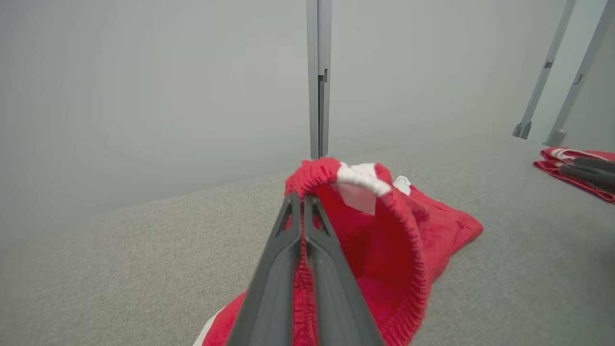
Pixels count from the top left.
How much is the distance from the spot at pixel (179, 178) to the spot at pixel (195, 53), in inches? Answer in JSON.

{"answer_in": 12.4}

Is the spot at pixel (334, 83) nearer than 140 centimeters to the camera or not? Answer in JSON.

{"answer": true}

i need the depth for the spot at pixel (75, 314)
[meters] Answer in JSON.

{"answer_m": 0.208}

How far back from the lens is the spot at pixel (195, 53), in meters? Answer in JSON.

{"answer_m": 0.523}

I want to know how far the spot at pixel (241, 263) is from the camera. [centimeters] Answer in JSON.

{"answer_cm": 24.7}

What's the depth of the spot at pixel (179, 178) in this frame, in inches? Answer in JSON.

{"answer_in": 25.0}

